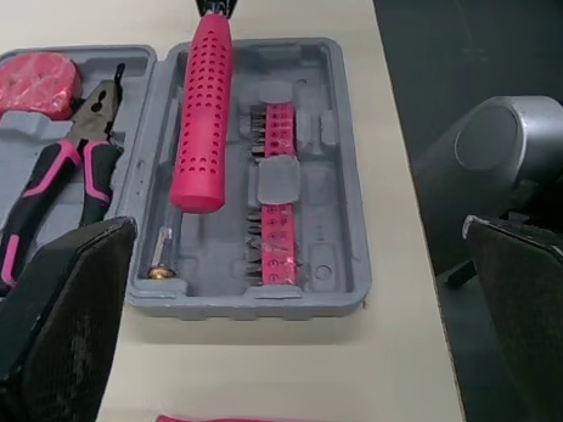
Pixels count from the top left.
(1) Looking from the camera, how much further away is point (111,111) than point (209,350)? Give it in mm.
Solution: 72 mm.
(2) Looking from the camera, how much further away is point (285,35) than point (420,350)? Give it in mm.
Solution: 128 mm.
(3) How far away from the viewer does the open tool case seen at (338,197) sit? Give it in mm.
Solution: 256 mm.
(4) Where along the depth axis is point (72,332), counting from the camera? Give it in mm.
Solution: 66 mm.
(5) Give me the depth of point (388,224). Give it in mm.
Solution: 254 mm.
